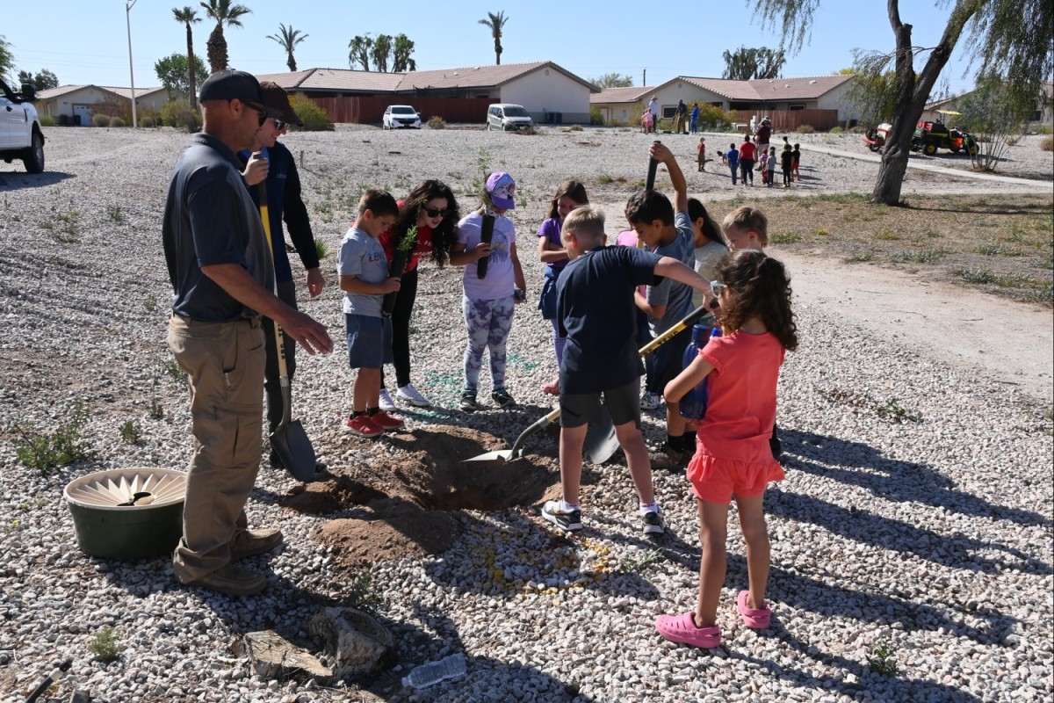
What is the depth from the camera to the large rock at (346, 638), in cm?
332.6
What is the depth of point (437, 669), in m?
3.301
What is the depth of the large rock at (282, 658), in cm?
321.9
